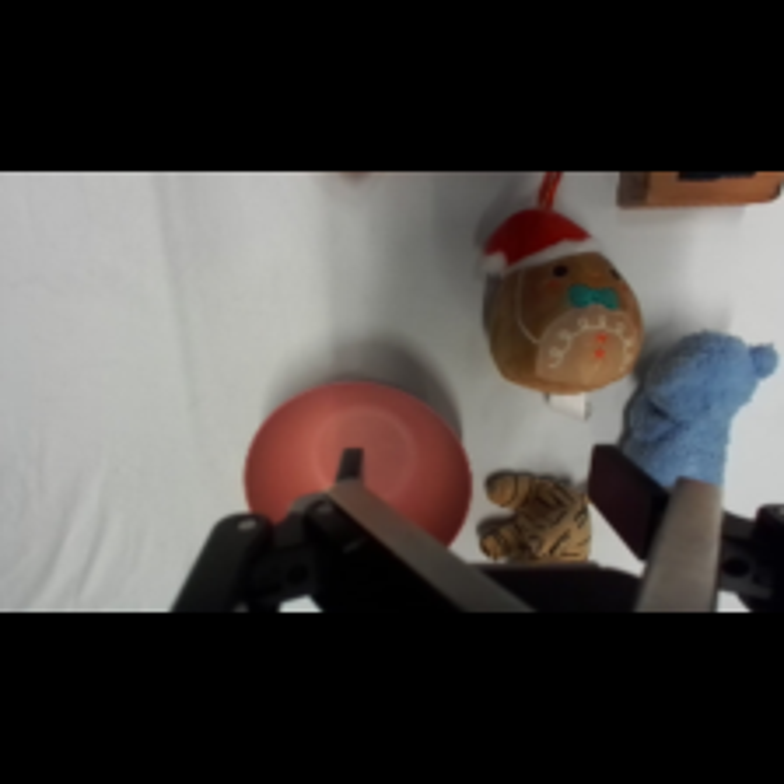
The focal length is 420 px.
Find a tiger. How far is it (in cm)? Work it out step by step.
Location: (540, 512)
Endpoints: (484, 518), (589, 518)
Size in pixels = 589 - 484 = 105 px
Physical size ≈ 9.4 cm
Depth = focal length × physical size / size in pixels = 420 × 9.4 / 105 = 37.6 cm
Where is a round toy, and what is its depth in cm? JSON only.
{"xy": [561, 316], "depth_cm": 26.5}
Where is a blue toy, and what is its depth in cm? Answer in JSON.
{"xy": [694, 411], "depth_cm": 30.3}
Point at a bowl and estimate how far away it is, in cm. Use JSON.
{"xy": [386, 442], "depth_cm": 37.4}
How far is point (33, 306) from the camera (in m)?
0.35
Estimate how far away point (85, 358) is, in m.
0.36
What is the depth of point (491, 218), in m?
0.32
